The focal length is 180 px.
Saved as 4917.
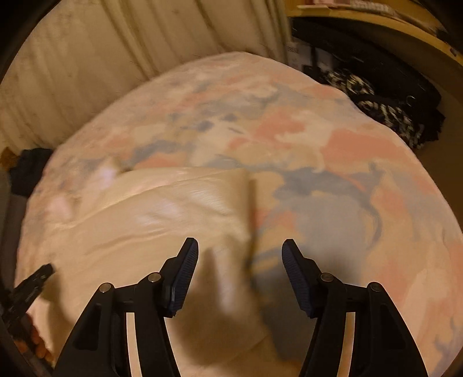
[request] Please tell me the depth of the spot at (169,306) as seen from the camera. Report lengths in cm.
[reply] around 6.1 cm
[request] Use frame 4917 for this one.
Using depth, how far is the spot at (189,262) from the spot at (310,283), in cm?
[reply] around 6.5 cm
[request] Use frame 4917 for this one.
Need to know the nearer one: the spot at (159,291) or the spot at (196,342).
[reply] the spot at (159,291)
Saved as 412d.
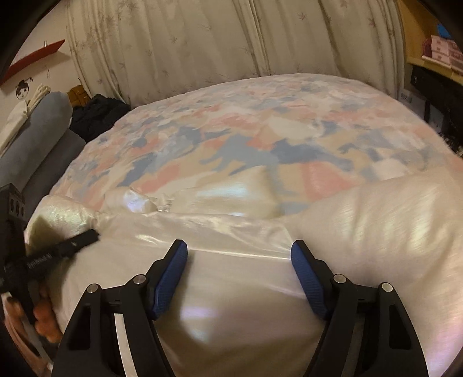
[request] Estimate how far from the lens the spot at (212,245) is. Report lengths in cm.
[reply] around 13.3 cm
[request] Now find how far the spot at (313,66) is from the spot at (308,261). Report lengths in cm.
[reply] around 126.2 cm
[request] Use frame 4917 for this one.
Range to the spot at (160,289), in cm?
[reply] around 6.8 cm
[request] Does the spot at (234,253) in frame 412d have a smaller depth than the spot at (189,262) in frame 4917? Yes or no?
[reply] no
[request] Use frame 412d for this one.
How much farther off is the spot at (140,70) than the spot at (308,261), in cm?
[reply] around 91.7 cm
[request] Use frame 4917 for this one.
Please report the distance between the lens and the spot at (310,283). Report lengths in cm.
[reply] around 6.9 cm
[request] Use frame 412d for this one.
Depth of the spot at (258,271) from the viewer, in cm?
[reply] around 11.1 cm
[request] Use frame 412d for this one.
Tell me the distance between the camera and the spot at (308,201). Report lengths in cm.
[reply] around 20.7 cm
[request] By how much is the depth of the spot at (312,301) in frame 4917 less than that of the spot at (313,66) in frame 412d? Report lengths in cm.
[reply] 81.9 cm
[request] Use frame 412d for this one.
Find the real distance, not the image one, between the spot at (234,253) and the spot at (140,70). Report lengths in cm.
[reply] around 152.3 cm
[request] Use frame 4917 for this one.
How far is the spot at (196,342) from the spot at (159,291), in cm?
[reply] around 7.2 cm
